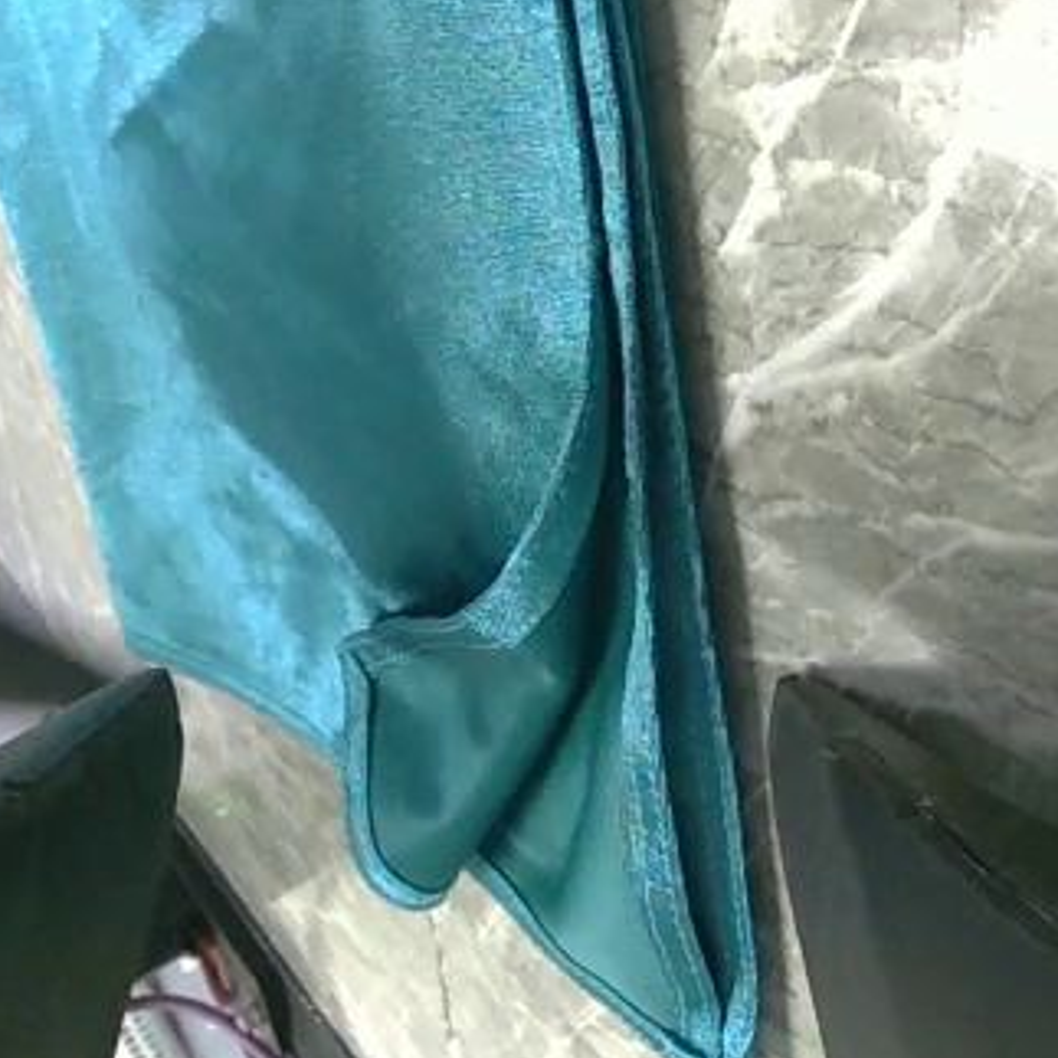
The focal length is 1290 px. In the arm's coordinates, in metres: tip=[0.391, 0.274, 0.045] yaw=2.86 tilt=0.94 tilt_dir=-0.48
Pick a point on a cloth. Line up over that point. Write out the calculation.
Cloth: pixel (289, 31)
Spot straight below the gripper: (626, 626)
Gap right in the picture ≈ -0.075 m
Gap up in the picture ≈ 0.051 m
Picture right, in the arm's axes = (cos(yaw), sin(yaw)) = (cos(2.86), sin(2.86)) = (-0.961, 0.278)
Picture up, in the arm's axes = (-sin(yaw), cos(yaw)) = (-0.278, -0.961)
Move = gap right × picture right + gap up × picture up = -0.075 × (-0.961, 0.278) + 0.051 × (-0.278, -0.961) = (0.058, -0.070) m
New position = tip + move = (0.391, 0.274) + (0.058, -0.070) = (0.449, 0.204) m
Distance to move = √(0.058² + (-0.070)²) = 0.091 m
Lined up to begin with (within 0.02 m)? 0.091 ≥ 0.02, so no
